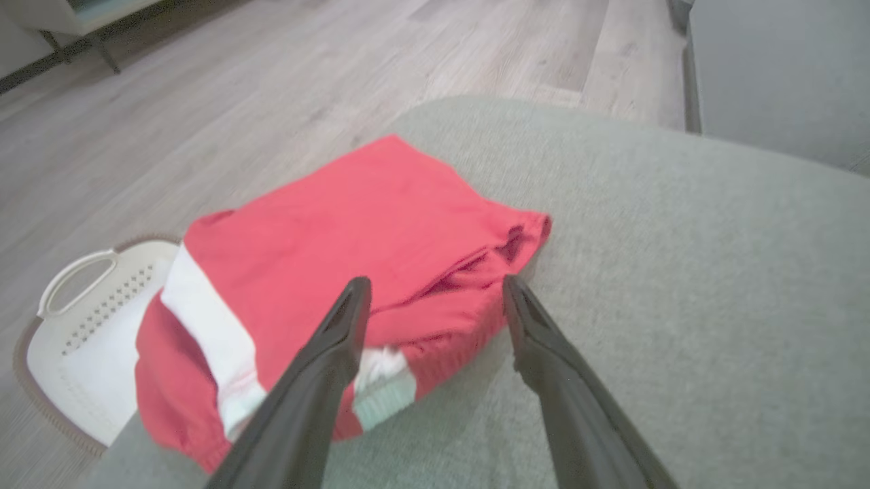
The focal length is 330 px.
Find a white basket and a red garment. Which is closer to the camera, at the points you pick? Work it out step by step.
White basket: at (88, 319), depth ≈ 47.8 cm
Red garment: at (354, 230), depth ≈ 15.9 cm
Compare the depths: 15.9 < 47.8
Answer: red garment
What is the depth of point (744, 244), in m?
0.180
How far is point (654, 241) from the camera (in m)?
0.184
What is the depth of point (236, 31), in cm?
126.3
